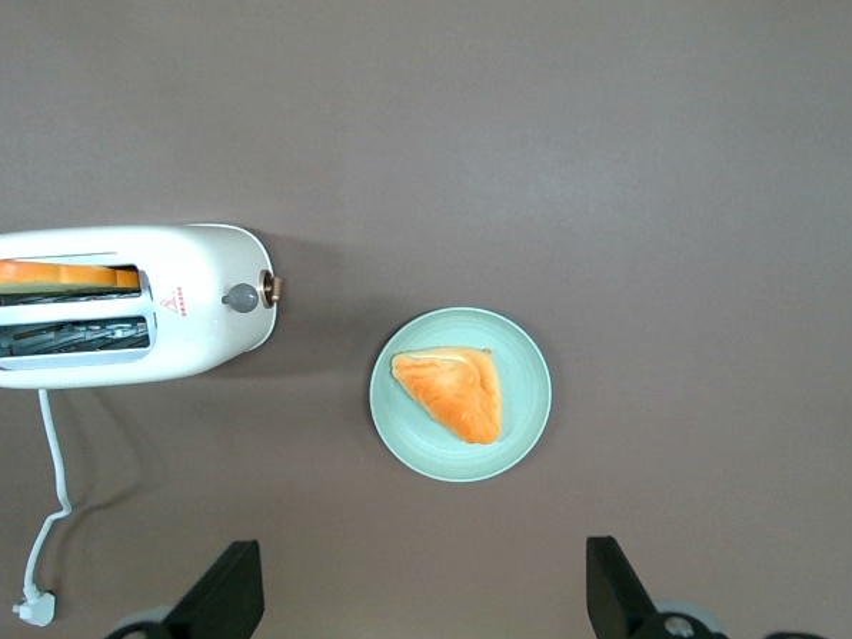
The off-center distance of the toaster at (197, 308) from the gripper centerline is 8 in to the left.
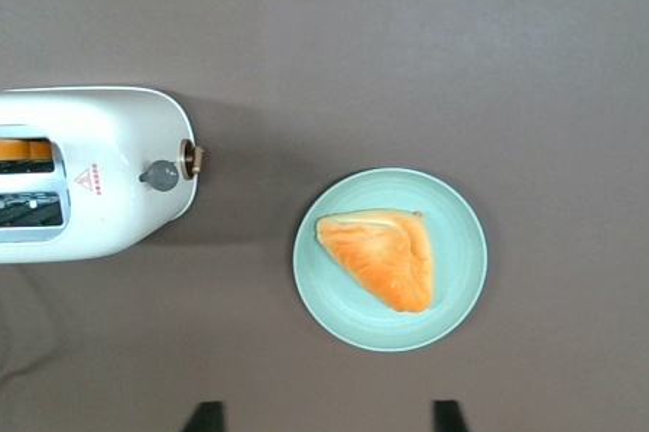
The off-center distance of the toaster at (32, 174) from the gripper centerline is 10 in to the left.
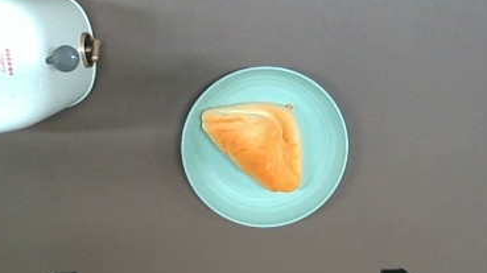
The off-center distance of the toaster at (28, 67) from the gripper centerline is 8 in to the left.
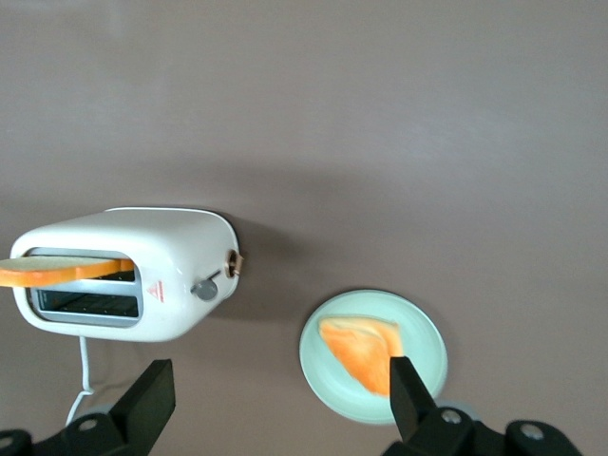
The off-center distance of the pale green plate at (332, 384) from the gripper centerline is 2 in to the right.
